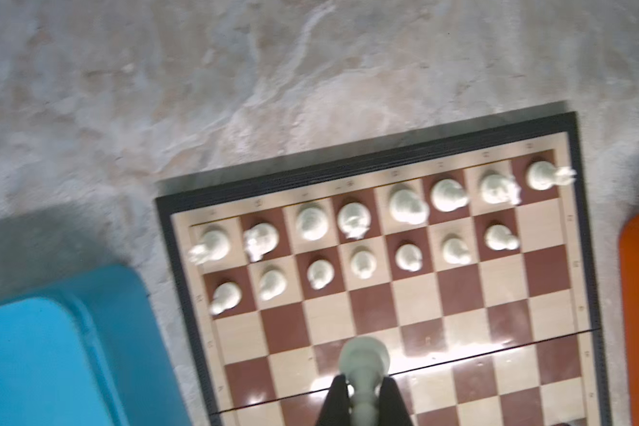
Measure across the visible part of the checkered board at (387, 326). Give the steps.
Physical size ≈ 28.5 cm
Endpoints: (193, 354), (595, 298)
Size in the image = √((595 − 193)² + (354 − 298)²) = 406 px
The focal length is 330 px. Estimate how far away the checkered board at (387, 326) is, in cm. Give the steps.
Distance from the camera = focal length × physical size ÷ size in the image = 330 × 28.5 ÷ 406 = 23.2 cm
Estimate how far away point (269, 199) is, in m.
0.216
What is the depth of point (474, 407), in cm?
23.6
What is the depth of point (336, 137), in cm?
22.9
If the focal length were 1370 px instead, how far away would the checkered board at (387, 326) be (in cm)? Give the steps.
Distance from the camera = focal length × physical size ÷ size in the image = 1370 × 28.5 ÷ 406 = 96.2 cm
